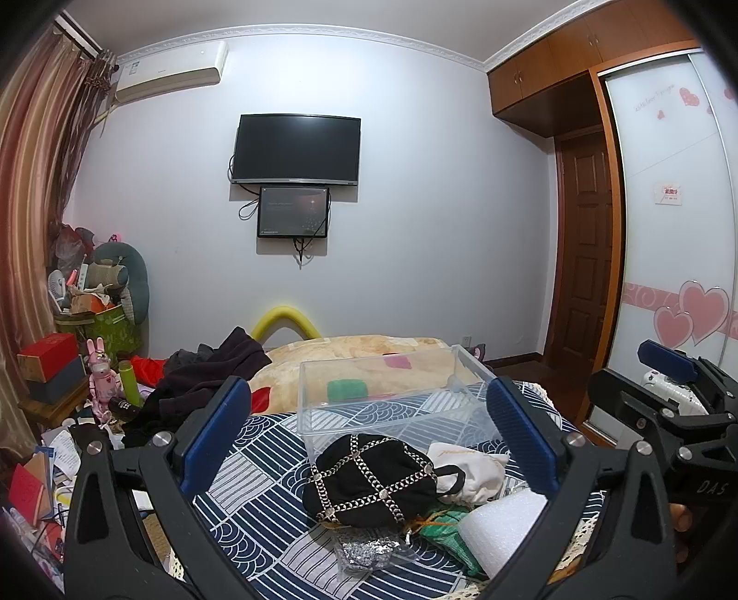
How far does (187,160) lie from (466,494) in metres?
1.880

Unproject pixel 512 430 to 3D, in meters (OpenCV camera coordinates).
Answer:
(0.051, 0.047, 0.084)

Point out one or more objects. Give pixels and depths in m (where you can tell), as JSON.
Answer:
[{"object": "bed", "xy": [286, 466], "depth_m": 0.282}, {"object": "television", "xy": [296, 150], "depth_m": 1.397}, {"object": "air conditioner", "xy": [171, 72]}, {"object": "heart-decorated sliding wardrobe", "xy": [674, 208]}]

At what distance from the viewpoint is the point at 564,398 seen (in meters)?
1.595

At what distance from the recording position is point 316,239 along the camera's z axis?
1594 millimetres

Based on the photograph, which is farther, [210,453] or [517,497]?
[517,497]

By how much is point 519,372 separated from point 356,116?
223.1 cm

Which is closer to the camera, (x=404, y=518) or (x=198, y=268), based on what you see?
(x=404, y=518)

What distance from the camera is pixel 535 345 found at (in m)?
2.240

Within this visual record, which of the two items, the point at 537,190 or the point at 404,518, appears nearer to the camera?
the point at 404,518

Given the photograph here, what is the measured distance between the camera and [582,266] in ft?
5.619

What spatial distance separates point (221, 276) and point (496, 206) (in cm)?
190.5

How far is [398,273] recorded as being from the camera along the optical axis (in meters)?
1.758

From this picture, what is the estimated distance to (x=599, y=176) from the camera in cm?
143.1

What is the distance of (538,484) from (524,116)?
2382 millimetres

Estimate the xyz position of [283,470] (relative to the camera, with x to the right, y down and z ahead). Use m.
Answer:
(-0.100, 0.201, 0.276)

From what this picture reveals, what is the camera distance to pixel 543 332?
2171 millimetres

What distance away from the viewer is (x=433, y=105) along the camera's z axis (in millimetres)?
1593
